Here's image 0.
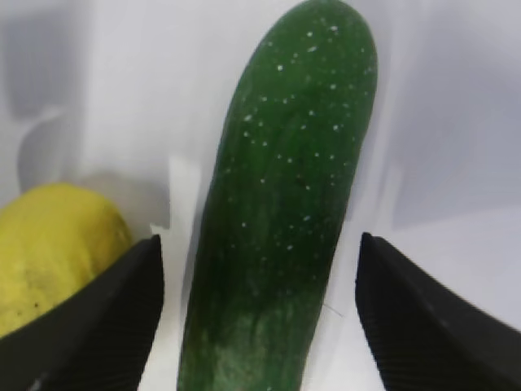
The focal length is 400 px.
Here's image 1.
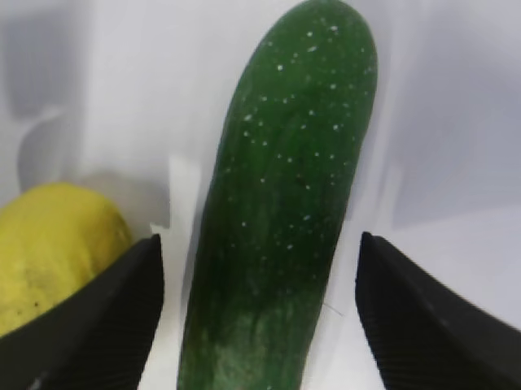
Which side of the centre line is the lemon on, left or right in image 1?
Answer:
left
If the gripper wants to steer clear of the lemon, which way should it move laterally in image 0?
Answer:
right
